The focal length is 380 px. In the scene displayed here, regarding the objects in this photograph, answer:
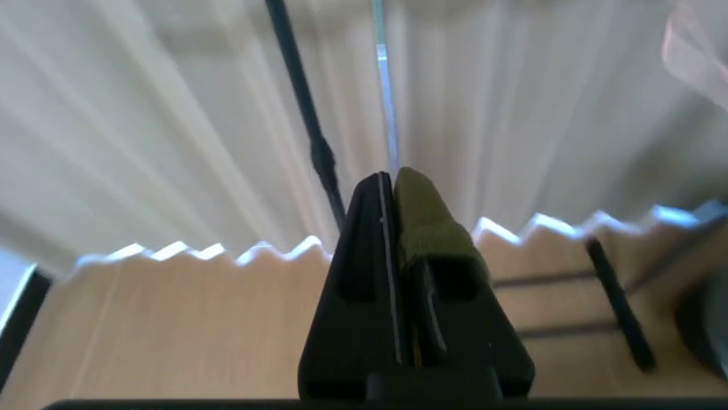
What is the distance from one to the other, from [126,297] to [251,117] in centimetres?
97.3

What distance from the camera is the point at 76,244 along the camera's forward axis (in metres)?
1.351

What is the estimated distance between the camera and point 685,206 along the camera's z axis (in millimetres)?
1192

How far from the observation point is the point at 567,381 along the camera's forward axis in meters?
1.047

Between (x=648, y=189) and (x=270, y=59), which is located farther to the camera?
(x=648, y=189)

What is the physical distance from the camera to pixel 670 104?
0.811 metres

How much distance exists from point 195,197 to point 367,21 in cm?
72.7

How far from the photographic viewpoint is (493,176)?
1042 millimetres

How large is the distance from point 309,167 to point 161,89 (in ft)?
1.175

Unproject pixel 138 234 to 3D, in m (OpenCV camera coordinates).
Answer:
(-0.768, 0.100, 1.283)

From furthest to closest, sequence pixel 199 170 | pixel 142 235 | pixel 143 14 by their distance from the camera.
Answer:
pixel 142 235, pixel 199 170, pixel 143 14

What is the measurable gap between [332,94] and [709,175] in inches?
41.89

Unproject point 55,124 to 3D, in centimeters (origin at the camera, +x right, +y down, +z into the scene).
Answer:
(-68.0, -17.9, 82.8)

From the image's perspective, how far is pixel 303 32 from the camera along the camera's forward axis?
682 millimetres

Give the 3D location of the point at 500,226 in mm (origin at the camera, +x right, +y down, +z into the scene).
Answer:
(452, 70, 1262)

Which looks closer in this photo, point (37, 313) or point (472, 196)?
point (472, 196)

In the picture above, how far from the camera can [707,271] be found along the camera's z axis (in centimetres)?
107.5

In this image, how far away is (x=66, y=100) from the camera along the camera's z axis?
768 millimetres

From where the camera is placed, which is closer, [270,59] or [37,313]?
[270,59]

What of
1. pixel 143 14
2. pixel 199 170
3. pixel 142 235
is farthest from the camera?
pixel 142 235

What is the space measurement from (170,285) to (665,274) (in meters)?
1.644

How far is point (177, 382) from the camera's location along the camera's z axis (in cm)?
119.4

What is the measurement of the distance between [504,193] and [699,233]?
0.687 m
